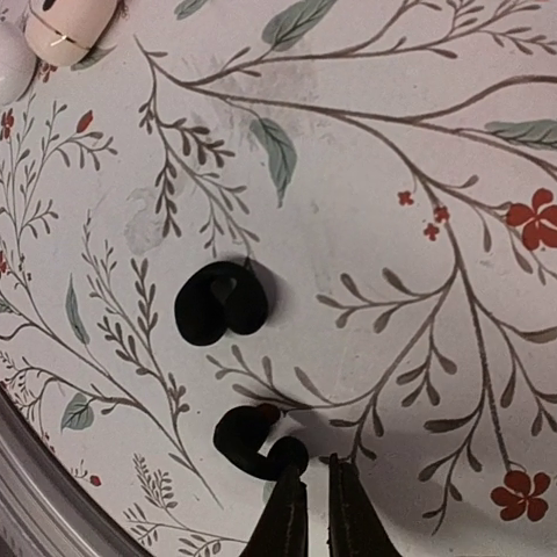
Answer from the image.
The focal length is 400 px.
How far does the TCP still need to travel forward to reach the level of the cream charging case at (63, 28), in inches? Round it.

3 inches

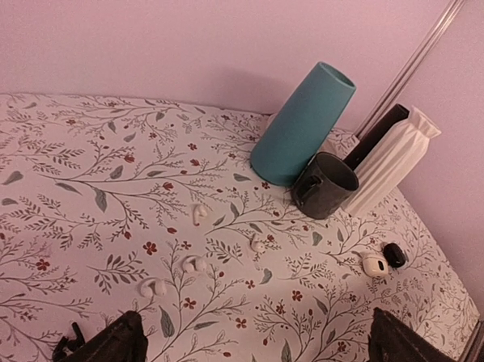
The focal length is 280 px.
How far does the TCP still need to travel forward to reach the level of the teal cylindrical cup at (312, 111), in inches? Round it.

13 inches

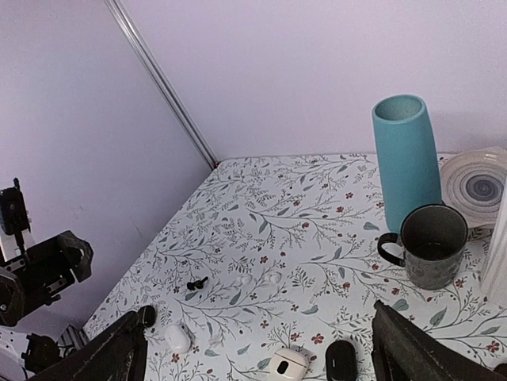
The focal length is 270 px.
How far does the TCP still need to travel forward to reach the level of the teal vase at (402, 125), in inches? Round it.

8 inches

